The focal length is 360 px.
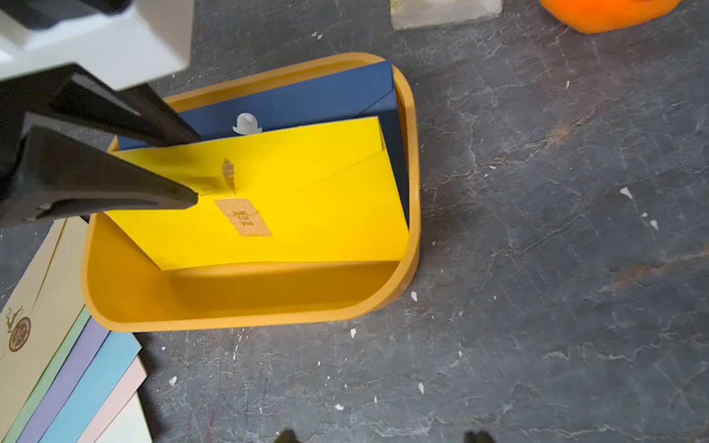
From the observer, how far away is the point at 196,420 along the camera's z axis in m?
0.279

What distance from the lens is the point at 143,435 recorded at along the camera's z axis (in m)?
0.287

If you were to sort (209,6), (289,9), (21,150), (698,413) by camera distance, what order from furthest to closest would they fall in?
(209,6) → (289,9) → (698,413) → (21,150)

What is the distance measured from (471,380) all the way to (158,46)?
22.0cm

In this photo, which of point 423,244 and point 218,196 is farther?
point 423,244

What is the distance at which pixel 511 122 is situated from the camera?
25.9 cm

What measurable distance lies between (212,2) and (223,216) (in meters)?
0.290

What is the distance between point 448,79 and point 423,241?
0.416 ft

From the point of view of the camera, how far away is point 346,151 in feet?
0.635

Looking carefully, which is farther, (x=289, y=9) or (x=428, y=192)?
(x=289, y=9)

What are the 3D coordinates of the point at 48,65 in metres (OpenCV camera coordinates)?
(-0.072, -0.035, 0.095)

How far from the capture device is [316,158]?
0.199 metres

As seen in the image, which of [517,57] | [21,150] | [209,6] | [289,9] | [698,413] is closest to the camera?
[21,150]

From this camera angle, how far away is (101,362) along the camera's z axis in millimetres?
325

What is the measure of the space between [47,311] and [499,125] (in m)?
0.438

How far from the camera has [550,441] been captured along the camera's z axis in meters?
0.194

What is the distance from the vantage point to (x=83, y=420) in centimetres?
31.4

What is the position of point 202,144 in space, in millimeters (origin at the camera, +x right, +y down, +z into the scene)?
(-79, -38, 202)

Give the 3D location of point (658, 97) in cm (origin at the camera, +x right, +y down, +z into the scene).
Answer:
(20.6, -7.8, 22.7)

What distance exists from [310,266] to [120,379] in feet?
0.621

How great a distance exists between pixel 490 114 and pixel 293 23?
0.705 feet

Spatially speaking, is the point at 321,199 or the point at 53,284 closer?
the point at 321,199

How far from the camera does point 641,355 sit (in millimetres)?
190
